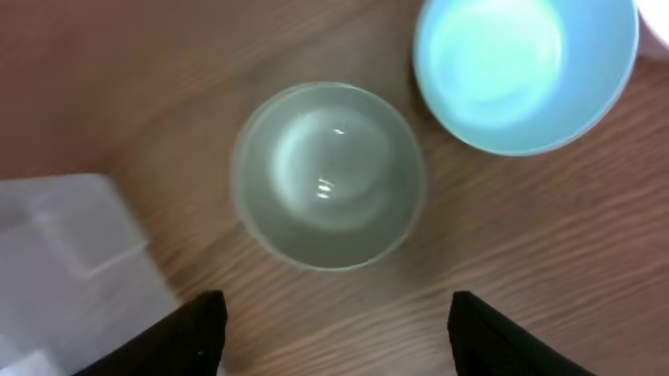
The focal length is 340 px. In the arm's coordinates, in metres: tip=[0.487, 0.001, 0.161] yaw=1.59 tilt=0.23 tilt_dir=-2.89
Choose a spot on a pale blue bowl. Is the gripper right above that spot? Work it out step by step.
Pale blue bowl: at (524, 62)
Where the gripper would land: (344, 188)
Offset right in the picture ≈ 0.121 m
Offset up in the picture ≈ 0.090 m
Picture right, in the arm's axes = (cos(yaw), sin(yaw)) = (cos(1.59), sin(1.59)) = (-0.019, 1.000)
Picture up, in the arm's axes = (-sin(yaw), cos(yaw)) = (-1.000, -0.019)
Move = offset right * picture right + offset up * picture up = 0.121 * (-0.019, 1.000) + 0.090 * (-1.000, -0.019) = (-0.092, 0.119) m
New position = tip + move = (0.487, 0.001) + (-0.092, 0.119) = (0.395, 0.120) m
Distance to move = sqrt((-0.092)^2 + 0.119^2) = 0.150 m
Lined up (within 0.02 m)? 0.150 >= 0.02, so no
